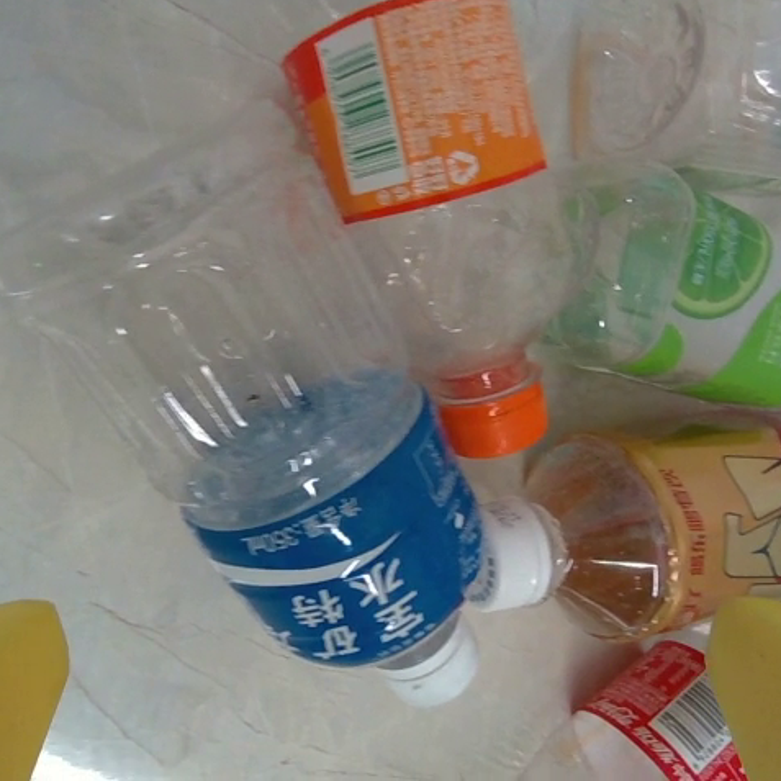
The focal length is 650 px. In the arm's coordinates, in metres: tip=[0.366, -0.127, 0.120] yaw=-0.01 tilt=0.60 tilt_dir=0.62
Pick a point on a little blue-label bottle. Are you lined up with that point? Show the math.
Little blue-label bottle: at (331, 528)
Spot straight below the gripper: (280, 541)
Error right in the picture: about 0.009 m
Error up in the picture: about 0.003 m
Picture right, in the arm's axes = (cos(yaw), sin(yaw)) = (cos(-0.01), sin(-0.01)) = (1.000, -0.010)
Picture up, in the arm's axes = (-sin(yaw), cos(yaw)) = (0.010, 1.000)
Move = error right * picture right + error up * picture up = 0.009 * (1.000, -0.010) + 0.003 * (0.010, 1.000) = (0.009, 0.003) m
Goal = tip + move = (0.366, -0.127) + (0.009, 0.003) = (0.375, -0.124) m
Distance to move = sqrt(0.009^2 + 0.003^2) = 0.009 m
Lined up (within 0.02 m)? 0.009 < 0.02, so yes
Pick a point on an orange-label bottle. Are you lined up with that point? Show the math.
Orange-label bottle: at (424, 110)
Spot straight below the gripper: (280, 541)
Error right in the picture: about 0.032 m
Error up in the picture: about 0.088 m
Picture right, in the arm's axes = (cos(yaw), sin(yaw)) = (cos(-0.01), sin(-0.01)) = (1.000, -0.010)
Picture up, in the arm's axes = (-sin(yaw), cos(yaw)) = (0.010, 1.000)
Move = error right * picture right + error up * picture up = 0.032 * (1.000, -0.010) + 0.088 * (0.010, 1.000) = (0.033, 0.088) m
Goal = tip + move = (0.366, -0.127) + (0.033, 0.088) = (0.399, -0.039) m
Distance to move = sqrt(0.033^2 + 0.088^2) = 0.094 m
Lined up (within 0.02 m)? 0.094 >= 0.02, so no
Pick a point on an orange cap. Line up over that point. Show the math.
Orange cap: at (496, 424)
Spot straight below the gripper: (280, 541)
Error right in the picture: about 0.067 m
Error up in the picture: about 0.017 m
Picture right, in the arm's axes = (cos(yaw), sin(yaw)) = (cos(-0.01), sin(-0.01)) = (1.000, -0.010)
Picture up, in the arm's axes = (-sin(yaw), cos(yaw)) = (0.010, 1.000)
Move = error right * picture right + error up * picture up = 0.067 * (1.000, -0.010) + 0.017 * (0.010, 1.000) = (0.067, 0.016) m
Goal = tip + move = (0.366, -0.127) + (0.067, 0.016) = (0.433, -0.111) m
Distance to move = sqrt(0.067^2 + 0.016^2) = 0.069 m
Already lined up (within 0.02 m)? 0.069 >= 0.02, so no
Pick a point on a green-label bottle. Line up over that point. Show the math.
Green-label bottle: at (758, 315)
Spot straight below the gripper: (280, 541)
Error right in the picture: about 0.147 m
Error up in the picture: about 0.045 m
Picture right, in the arm's axes = (cos(yaw), sin(yaw)) = (cos(-0.01), sin(-0.01)) = (1.000, -0.010)
Picture up, in the arm's axes = (-sin(yaw), cos(yaw)) = (0.010, 1.000)
Move = error right * picture right + error up * picture up = 0.147 * (1.000, -0.010) + 0.045 * (0.010, 1.000) = (0.147, 0.044) m
Goal = tip + move = (0.366, -0.127) + (0.147, 0.044) = (0.513, -0.083) m
Distance to move = sqrt(0.147^2 + 0.044^2) = 0.153 m
Already lined up (within 0.02 m)? 0.153 >= 0.02, so no
